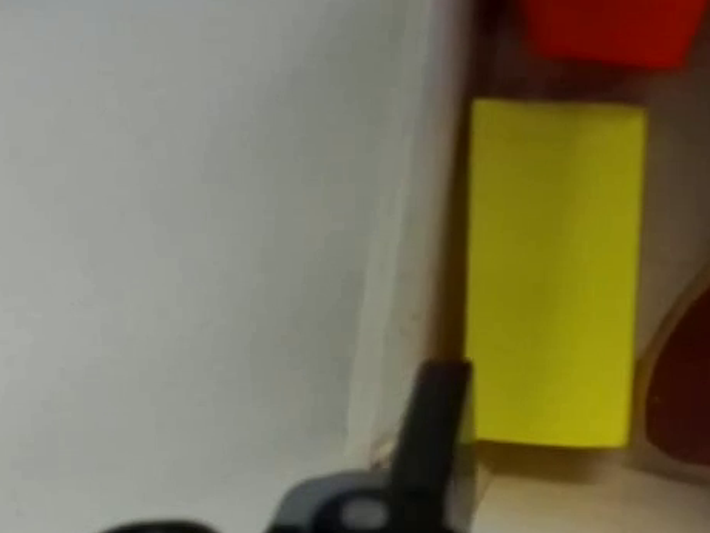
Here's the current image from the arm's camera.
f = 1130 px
At what distance from the camera does point (141, 181) appear? Roughly is fine. Reply in plain English.
Answer:
Somewhere near 250 mm.
How far does the camera sit from point (273, 433)? Roughly is fine. Reply in plain English.
Answer:
251 mm or so.
Is point (388, 319) less than 90 mm out from the lens? Return a boolean.
Answer:
False
For my depth test, please say which of point (395, 411) and point (244, 31) is the farther object. Reply in plain English.
Answer:
It's point (244, 31).
What distance separates point (329, 25) from point (395, 411)? Roughly is fine. Reply in plain English.
Answer:
Close to 90 mm.
At what distance from the camera does point (329, 25) appear? Roughly is fine. Reply in plain English.
Answer:
Approximately 233 mm.
Give me the range from the camera to point (287, 370). Roughly is fine. Reply in plain English.
Answer:
It's about 248 mm away.
Tell me the distance between point (244, 31) and point (388, 319). Roughly is fine. Reply in plain English.
Answer:
Just about 90 mm.
